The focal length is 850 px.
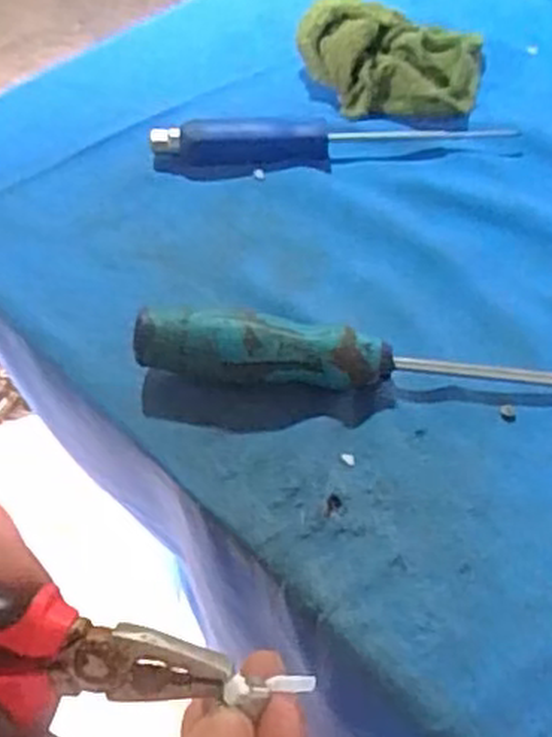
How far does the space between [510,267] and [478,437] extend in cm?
10.0

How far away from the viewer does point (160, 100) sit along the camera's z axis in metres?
0.498

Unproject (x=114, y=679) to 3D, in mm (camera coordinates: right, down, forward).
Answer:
(-56, 107, 285)

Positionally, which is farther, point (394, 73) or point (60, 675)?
point (394, 73)

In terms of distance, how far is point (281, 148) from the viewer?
0.465 m

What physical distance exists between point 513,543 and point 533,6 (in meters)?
0.376

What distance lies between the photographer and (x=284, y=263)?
16.72 inches

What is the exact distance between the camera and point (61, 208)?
455mm

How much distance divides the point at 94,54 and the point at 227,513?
32.0 cm

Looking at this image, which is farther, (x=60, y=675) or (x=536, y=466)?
(x=536, y=466)

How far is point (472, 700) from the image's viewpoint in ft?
0.942

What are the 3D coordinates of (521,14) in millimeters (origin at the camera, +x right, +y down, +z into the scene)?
(153, -217, 546)

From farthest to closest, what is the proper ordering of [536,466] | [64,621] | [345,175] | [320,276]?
[345,175] → [320,276] → [536,466] → [64,621]

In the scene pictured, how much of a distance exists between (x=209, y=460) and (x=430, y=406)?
99 millimetres

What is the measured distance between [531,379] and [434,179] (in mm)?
138

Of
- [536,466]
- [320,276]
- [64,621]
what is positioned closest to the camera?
[64,621]

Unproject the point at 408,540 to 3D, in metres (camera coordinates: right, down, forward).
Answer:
(0.053, 0.069, 0.329)

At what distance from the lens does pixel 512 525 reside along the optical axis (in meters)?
0.331

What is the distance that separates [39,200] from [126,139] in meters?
0.060

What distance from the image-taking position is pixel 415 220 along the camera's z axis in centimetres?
43.6

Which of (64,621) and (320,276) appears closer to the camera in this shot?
(64,621)

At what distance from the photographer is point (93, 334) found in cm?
39.9

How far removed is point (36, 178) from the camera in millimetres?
467
